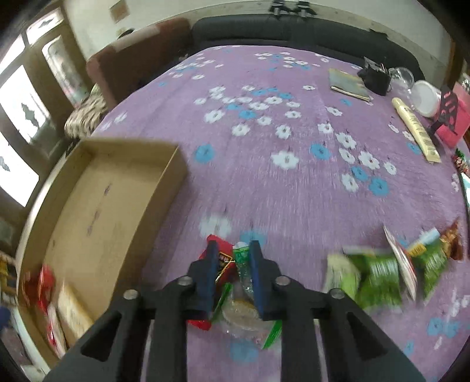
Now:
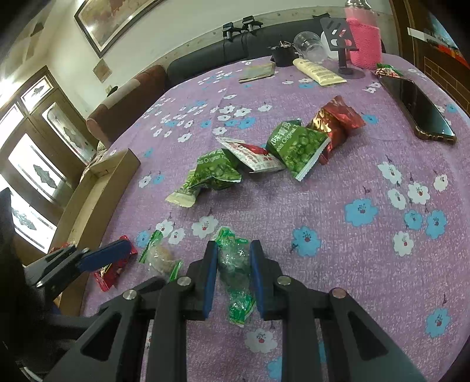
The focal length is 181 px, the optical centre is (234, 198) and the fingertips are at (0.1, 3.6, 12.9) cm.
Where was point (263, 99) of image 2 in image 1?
[385, 150]
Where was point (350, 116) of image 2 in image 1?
[458, 244]
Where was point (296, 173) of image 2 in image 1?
[426, 297]
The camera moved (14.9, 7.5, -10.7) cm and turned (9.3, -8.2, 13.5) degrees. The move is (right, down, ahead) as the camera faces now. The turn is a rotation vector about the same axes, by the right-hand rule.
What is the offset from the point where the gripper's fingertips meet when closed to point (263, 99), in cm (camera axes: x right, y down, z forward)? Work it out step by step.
Match in image 1: (385, 150)
Lens distortion: too large to triangulate
Depth by eye ~ 25.9 cm
Right of the camera ~ 4.7 cm
Down from the camera ~ -16.2 cm
From the fingertips = (right, down, depth) - fingertips = (4.7, -16.2, 25.9) - (0.1, 3.6, 12.9) = (4.6, -19.8, 13.0) cm
Between the fingers? no
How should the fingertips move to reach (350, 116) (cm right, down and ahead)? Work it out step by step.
Match in image 1: (458, 244)
Lens distortion: too large to triangulate
Depth by eye ~ 12.8 cm
Right of the camera ~ 10.6 cm
Down from the camera ~ -7.6 cm
From the fingertips = (right, down, depth) - fingertips = (10.6, -7.6, 12.8) - (0.1, 3.6, 12.9) = (10.5, -11.2, -0.1) cm
Between the fingers? no
